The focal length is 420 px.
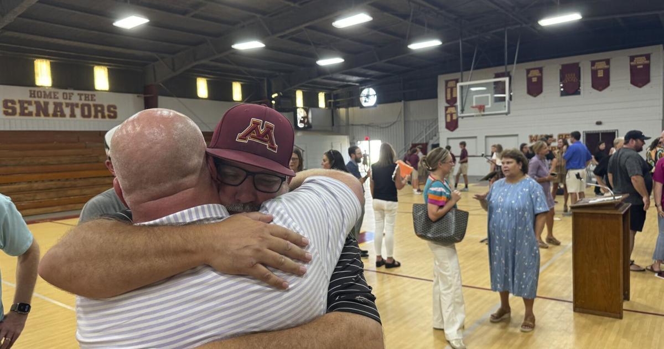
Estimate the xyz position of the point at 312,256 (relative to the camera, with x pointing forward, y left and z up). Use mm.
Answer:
(947, 44, -185)

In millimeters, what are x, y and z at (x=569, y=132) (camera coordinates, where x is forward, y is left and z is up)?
(16406, -9230, 1626)

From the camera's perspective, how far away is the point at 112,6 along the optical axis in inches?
409

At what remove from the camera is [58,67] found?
14.5 m

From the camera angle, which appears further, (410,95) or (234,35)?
(410,95)

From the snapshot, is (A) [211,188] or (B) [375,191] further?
(B) [375,191]

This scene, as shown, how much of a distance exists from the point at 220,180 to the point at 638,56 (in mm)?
18296

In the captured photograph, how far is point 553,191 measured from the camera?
27.7ft

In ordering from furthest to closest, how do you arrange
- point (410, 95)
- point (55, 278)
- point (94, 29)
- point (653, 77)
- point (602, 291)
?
1. point (410, 95)
2. point (653, 77)
3. point (94, 29)
4. point (602, 291)
5. point (55, 278)

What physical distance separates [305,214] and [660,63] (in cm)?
1815

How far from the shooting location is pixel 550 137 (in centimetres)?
1017

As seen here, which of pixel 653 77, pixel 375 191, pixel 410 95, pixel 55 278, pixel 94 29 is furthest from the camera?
pixel 410 95

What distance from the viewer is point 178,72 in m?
15.3

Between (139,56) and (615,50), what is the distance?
1723cm

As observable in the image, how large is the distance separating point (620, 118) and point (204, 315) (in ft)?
60.0

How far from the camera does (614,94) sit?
50.8 ft

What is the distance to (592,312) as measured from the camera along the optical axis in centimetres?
403

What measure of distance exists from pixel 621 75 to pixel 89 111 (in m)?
19.4

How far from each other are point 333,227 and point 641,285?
5305mm

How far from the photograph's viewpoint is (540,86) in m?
17.0

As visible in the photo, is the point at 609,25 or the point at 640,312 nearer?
the point at 640,312

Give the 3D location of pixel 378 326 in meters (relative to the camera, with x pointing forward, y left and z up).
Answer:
(1.06, -0.12, -0.38)

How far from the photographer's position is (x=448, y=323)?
3.58 metres
